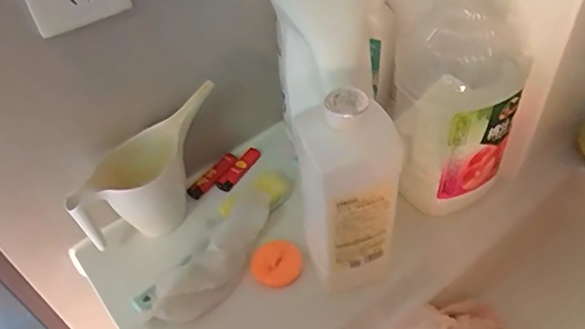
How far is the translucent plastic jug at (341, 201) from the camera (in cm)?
47.5
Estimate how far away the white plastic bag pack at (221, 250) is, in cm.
56.2
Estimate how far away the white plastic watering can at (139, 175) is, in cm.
57.7
